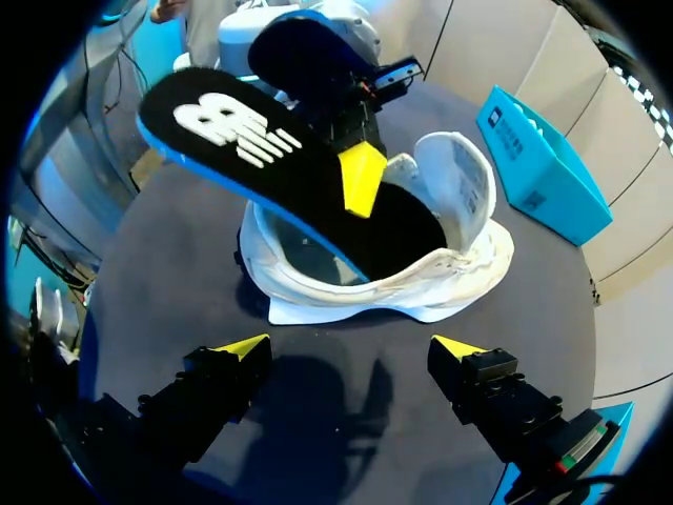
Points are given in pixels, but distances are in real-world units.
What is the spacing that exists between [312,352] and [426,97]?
68.2 centimetres

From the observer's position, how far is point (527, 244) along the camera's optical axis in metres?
0.295

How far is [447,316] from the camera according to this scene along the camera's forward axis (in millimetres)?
212

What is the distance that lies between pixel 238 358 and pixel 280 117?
0.348 ft

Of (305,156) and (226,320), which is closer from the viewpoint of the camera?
(305,156)

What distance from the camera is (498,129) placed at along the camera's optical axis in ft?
1.207

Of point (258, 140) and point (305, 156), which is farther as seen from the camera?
point (305, 156)

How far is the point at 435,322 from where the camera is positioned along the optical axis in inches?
8.58

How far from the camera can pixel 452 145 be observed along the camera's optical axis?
0.109 metres

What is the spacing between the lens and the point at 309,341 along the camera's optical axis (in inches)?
7.62

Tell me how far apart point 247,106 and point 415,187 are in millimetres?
132

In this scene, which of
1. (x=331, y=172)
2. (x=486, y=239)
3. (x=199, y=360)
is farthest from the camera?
(x=486, y=239)

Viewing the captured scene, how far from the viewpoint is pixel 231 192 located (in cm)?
25.3

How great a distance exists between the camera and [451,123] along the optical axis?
0.432 meters

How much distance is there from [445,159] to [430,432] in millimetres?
247

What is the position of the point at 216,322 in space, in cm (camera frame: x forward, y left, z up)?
(18.5, 13.5, -6.3)

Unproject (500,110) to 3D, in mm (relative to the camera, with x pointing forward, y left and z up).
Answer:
(355, -360, 358)
